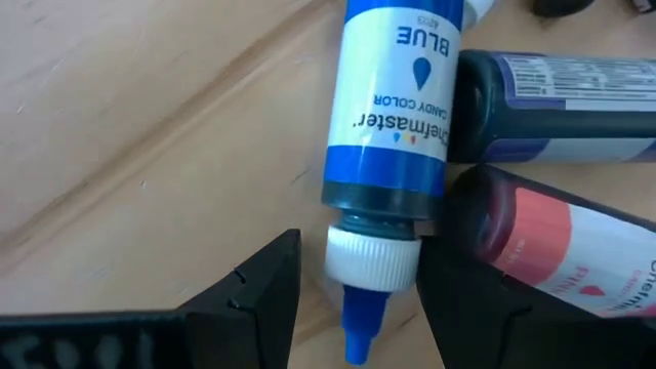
Kindly provide the distance between the blue-labelled bottle at column 395, row 113 and the pink-labelled bottle at column 555, row 251. Measure in centimetres. Roughly is fine. Tell me briefly.
Somewhere around 6cm.

From the pale wooden table at column 134, row 133, how far is the spot at pixel column 128, row 294 (centimetres)? Roughly is fine. Tell me briefly.
5cm

Which one's further back, the spot at pixel column 160, row 320 or the spot at pixel column 128, row 294? Tell me briefly.
Farther: the spot at pixel column 128, row 294

What's the range from the camera to the pale wooden table at column 134, row 133 (centimetres)? Roughly is fine. Tell me briefly.
Maybe 10cm.

What's the depth to the pink-labelled bottle at column 555, row 251 (centimetres)? Roughly is fine. Tell me briefly.
The camera is 9cm from the pink-labelled bottle at column 555, row 251.

Estimate the camera's range to the blue-labelled bottle at column 395, row 113. Measure in centimetres. Roughly is fine. Tell me briefly.
The depth is 8cm.

